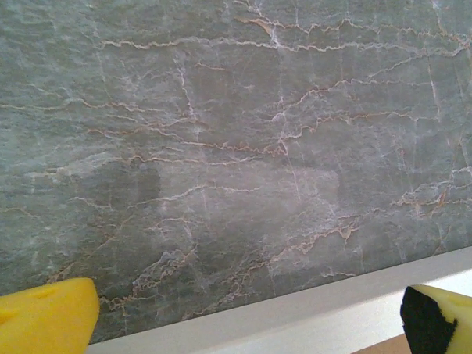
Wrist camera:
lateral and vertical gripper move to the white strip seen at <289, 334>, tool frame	right by 1.4 centimeters, down by 2.2 centimeters
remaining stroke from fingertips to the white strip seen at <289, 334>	0.5 centimeters
